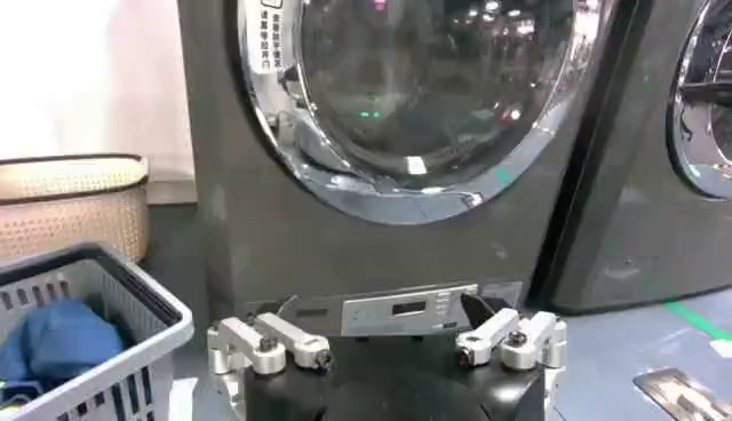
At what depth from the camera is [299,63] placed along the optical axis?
0.47 meters

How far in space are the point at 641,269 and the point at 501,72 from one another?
68.1 centimetres

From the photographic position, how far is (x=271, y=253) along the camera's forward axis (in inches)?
23.58

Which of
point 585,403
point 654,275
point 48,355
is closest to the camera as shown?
point 48,355

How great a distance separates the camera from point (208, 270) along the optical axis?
654mm

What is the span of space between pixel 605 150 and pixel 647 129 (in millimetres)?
89

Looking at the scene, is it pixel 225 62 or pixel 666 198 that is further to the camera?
pixel 666 198

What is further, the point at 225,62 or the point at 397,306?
the point at 397,306

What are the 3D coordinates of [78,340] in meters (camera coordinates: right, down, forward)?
(-0.361, 0.156, 0.468)

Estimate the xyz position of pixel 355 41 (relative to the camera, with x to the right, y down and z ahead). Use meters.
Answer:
(-0.017, -0.244, 0.530)

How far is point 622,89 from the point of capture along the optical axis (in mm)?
708

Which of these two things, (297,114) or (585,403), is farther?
(585,403)

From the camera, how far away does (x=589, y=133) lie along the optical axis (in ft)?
2.54

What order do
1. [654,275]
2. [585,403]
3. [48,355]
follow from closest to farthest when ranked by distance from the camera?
[48,355] → [585,403] → [654,275]

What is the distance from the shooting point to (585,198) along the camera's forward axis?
2.693ft

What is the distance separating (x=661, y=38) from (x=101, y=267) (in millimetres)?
1011

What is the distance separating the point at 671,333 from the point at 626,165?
1.498 ft

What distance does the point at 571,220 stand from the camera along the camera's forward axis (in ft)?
2.82

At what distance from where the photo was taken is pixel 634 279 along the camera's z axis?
95.2cm

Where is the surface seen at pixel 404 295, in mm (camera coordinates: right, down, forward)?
(70, 152, 714)

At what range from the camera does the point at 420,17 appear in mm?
544

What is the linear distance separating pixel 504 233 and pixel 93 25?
1233mm

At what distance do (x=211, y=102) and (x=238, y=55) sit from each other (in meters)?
0.07
